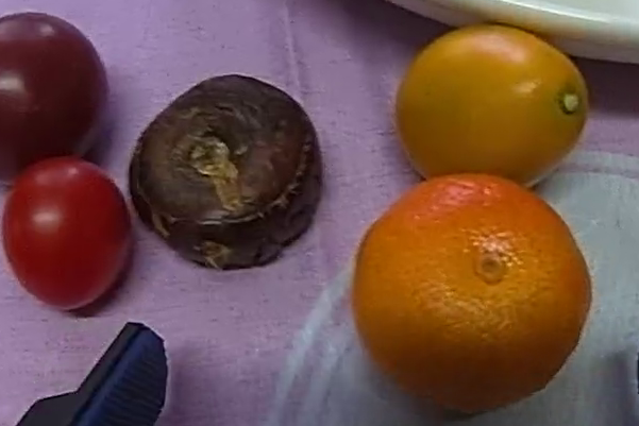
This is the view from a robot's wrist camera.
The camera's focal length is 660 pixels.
How far from the camera would you say the mandarin is? Give it in centimeters.
The depth of the mandarin is 10.3 centimeters.
For my lab report, what is the width of the mandarin? Give it in centimeters.
The mandarin is approximately 4.1 centimeters in width.
Compute the depth of the white plate in camera coordinates. Give it in centimeters.
The white plate is at a depth of 13.1 centimeters.
